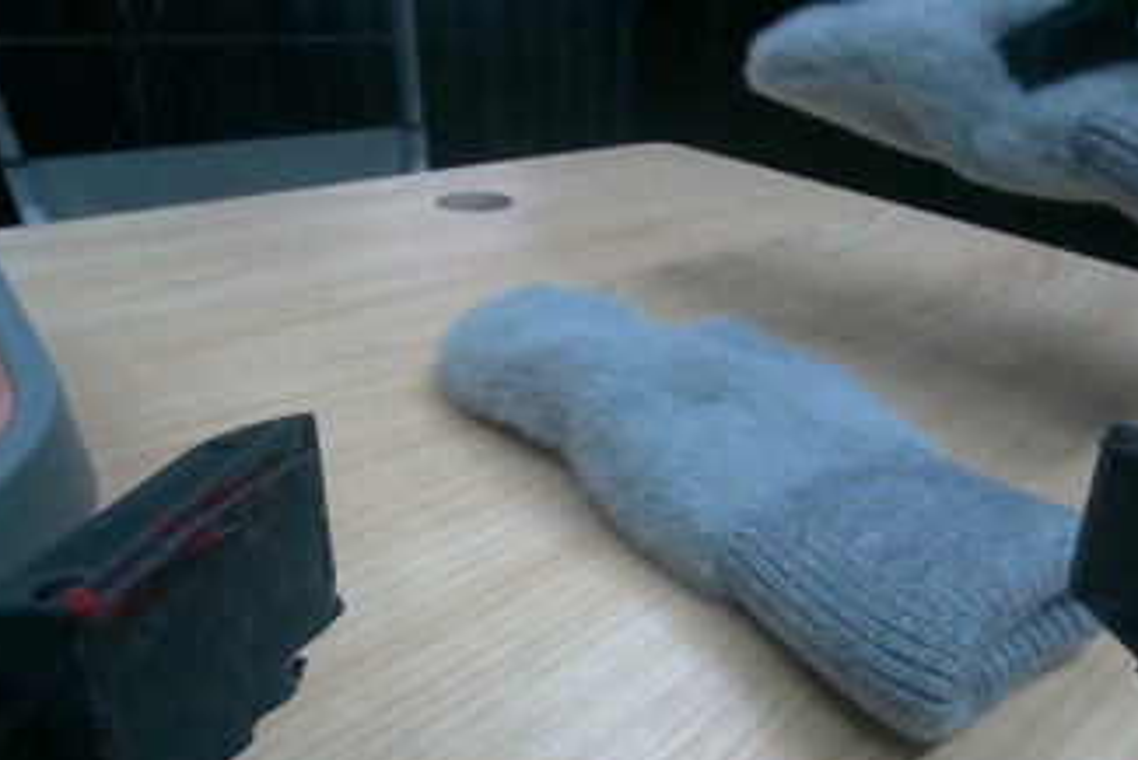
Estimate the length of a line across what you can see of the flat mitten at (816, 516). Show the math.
Real span ≈ 20.7 cm
Opposite edges: (480, 307), (1054, 664)
Span in the image = √((1054 − 480)² + (664 − 307)²) = 676 px
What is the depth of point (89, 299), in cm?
33.4
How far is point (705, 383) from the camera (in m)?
0.23
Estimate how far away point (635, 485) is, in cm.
20.1
